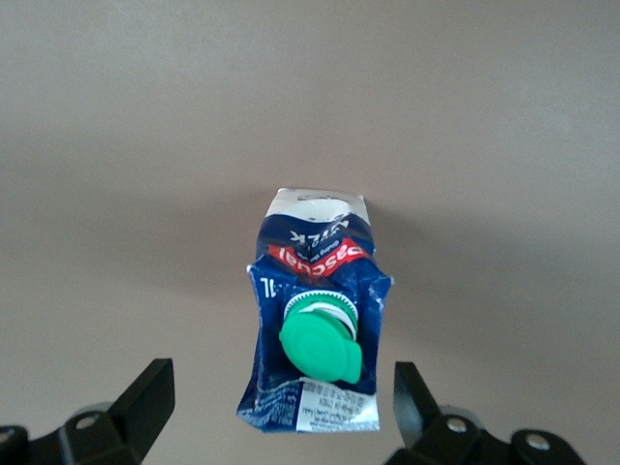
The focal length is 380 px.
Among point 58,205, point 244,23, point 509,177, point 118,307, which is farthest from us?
point 118,307

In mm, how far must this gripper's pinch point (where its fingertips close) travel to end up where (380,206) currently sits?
191

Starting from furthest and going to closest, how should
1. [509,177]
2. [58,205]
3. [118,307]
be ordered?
[118,307], [58,205], [509,177]

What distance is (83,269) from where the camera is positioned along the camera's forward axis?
0.353 m

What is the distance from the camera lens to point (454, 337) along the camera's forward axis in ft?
1.152

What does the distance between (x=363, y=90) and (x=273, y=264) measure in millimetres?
205

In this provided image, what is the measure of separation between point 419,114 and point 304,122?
0.305 ft

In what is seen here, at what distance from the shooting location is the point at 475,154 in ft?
1.002

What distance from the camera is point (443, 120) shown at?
30.0cm

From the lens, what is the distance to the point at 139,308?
14.22 inches

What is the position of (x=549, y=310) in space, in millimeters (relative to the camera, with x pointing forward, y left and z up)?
(339, -216, -70)

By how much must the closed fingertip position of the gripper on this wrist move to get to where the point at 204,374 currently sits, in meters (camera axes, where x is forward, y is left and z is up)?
(0.214, 0.098, -0.082)

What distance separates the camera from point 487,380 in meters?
0.362

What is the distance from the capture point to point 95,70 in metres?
0.304

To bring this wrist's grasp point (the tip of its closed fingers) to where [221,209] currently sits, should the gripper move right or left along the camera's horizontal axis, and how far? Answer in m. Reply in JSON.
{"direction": "left", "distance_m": 0.069}

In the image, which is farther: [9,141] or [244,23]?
[9,141]

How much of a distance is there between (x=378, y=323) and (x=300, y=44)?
236 mm

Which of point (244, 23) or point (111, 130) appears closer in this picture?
point (244, 23)

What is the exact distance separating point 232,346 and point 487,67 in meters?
0.331

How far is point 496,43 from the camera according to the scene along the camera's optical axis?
0.282m

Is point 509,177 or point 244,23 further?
point 509,177

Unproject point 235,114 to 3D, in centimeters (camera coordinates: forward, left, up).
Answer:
(30.7, 6.3, 9.8)

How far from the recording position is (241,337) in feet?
1.194

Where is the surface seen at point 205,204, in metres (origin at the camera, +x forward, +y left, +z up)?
(0.330, 0.094, 0.026)

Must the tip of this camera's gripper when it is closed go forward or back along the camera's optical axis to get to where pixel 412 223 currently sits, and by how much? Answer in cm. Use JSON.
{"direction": "forward", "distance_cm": 16.0}

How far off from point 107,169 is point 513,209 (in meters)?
0.352

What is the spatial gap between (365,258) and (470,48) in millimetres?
223
